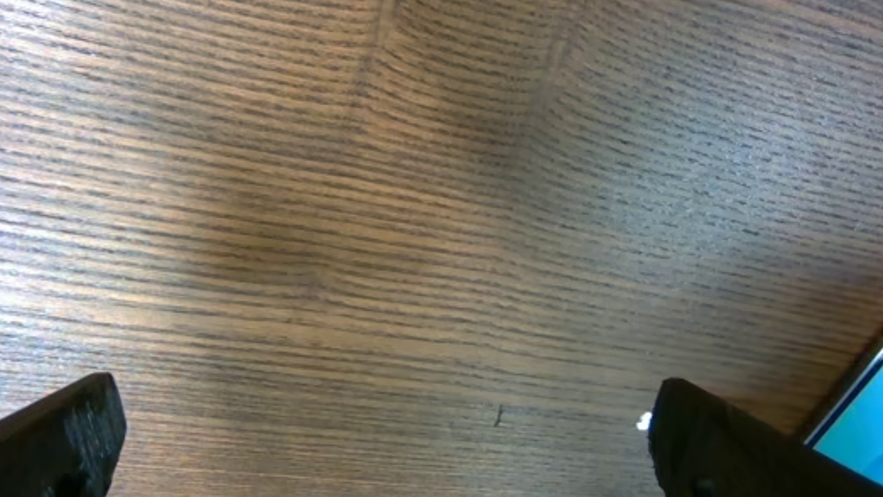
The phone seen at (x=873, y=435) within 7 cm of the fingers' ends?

no

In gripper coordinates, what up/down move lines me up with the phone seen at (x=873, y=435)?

down: 5.7 cm

